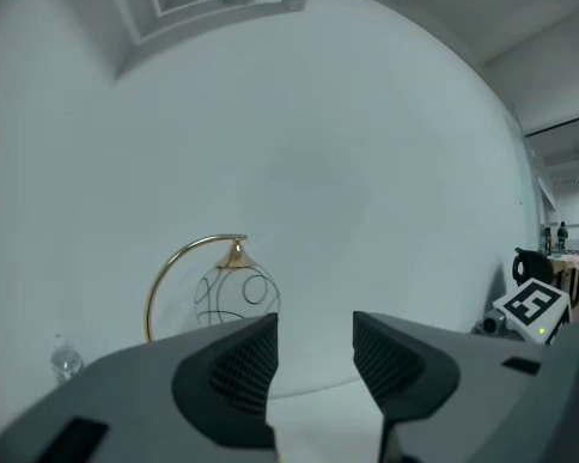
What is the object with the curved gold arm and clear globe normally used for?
Giving light
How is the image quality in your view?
The image is a bit soft and dim, with a cool bluish-green tint.
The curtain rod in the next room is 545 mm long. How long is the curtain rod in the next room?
545 mm
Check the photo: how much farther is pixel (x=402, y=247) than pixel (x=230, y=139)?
7.3 centimeters behind.
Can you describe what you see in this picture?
Beyond my two dark gripper fingers there is a plain pale wall, a lamp with a curved gold arm and a clear globe, a clear bottle on the left, and a white box with a black-and-white square marker on the right.
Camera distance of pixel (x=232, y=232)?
It's roughly 35.9 centimeters from the lens.
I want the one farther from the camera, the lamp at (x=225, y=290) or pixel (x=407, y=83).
Pixel (x=407, y=83) is further away.
